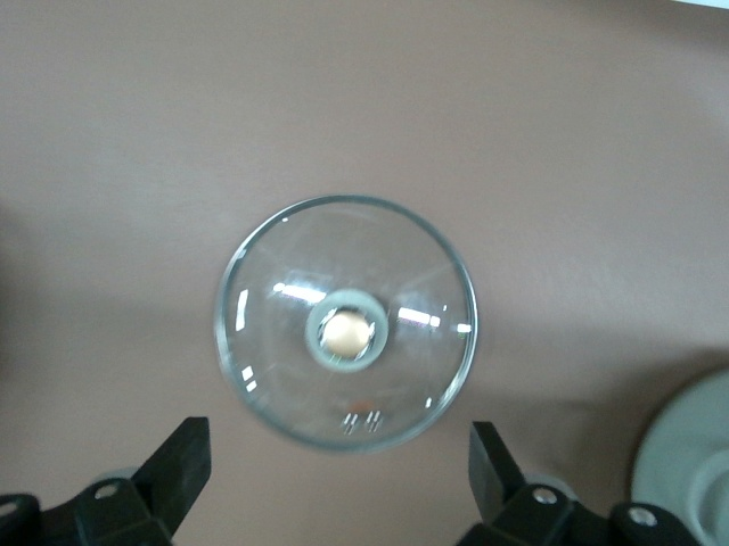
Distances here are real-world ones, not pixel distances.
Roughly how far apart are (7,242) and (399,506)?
0.433 metres

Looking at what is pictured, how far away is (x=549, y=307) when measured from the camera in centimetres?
41.2

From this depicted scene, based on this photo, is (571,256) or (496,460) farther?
(571,256)

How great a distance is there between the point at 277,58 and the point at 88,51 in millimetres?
169

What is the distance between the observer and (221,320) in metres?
0.402

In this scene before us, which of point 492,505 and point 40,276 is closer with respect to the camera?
point 492,505

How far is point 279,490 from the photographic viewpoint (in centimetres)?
40.9

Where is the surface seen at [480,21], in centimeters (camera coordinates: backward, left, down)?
(-40.2, -10.3, -23.6)

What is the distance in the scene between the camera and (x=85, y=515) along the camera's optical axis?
9.5 cm

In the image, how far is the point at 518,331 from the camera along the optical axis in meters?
0.412

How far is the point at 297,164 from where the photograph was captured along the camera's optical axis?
401mm

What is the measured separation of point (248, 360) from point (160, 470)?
0.294 metres

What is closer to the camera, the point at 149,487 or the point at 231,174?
the point at 149,487

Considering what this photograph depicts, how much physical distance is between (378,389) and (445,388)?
6.3 cm

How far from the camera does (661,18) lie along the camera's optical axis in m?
0.407

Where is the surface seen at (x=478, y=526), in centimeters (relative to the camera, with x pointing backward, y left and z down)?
(-8.8, -2.2, 5.0)

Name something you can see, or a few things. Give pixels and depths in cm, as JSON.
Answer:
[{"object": "lid", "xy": [268, 342], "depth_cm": 40.4}]

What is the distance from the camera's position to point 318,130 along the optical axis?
40.0cm
